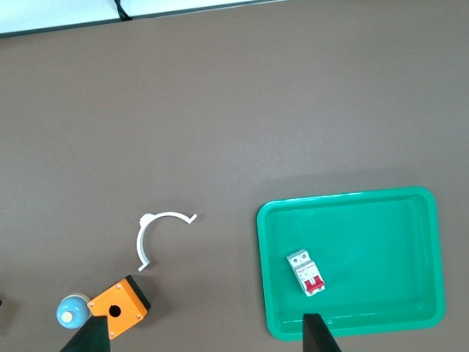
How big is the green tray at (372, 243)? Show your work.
Physical span ≈ 33.2 cm
Edges: (262, 272), (440, 255)
Span in the image = sqrt((440 - 262)^2 + (272 - 255)^2) = 179 px
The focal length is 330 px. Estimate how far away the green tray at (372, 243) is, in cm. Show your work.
Depth = focal length * physical span / span in the image = 330 * 33.2 / 179 = 61.2 cm
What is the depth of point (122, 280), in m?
0.599
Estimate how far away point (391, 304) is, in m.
0.634
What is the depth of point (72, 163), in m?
0.644
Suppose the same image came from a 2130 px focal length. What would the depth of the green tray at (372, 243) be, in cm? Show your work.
Depth = focal length * physical span / span in the image = 2130 * 33.2 / 179 = 395.1 cm
